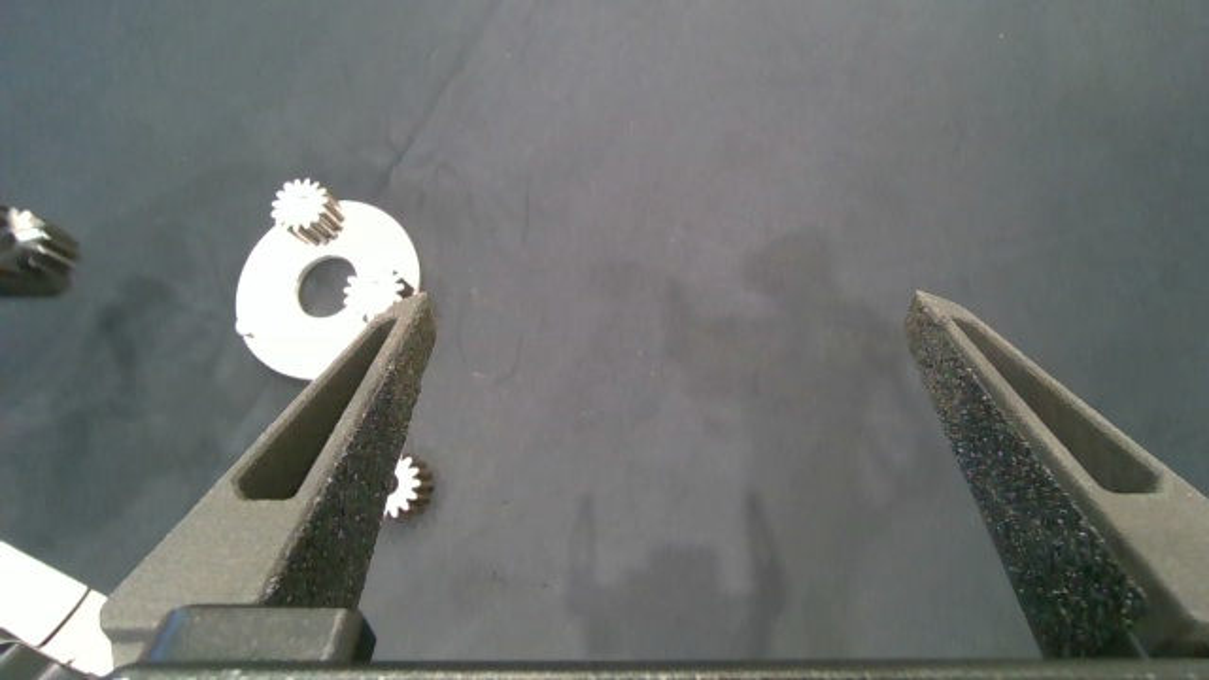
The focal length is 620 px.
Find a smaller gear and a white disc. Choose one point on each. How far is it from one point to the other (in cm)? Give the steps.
Smaller gear: pixel (308, 216), depth ≈ 43.9 cm
White disc: pixel (295, 340), depth ≈ 44.5 cm
Gap across the image ≈ 9.1 cm
Depth gap = 44.5 − 43.9 = 0.6 cm
Total distance = √(gap across the image² + depth gap²) = √(9.1² + 0.6²) = 9.1 cm
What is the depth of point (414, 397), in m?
0.117
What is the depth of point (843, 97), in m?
0.467
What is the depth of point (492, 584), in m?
0.390
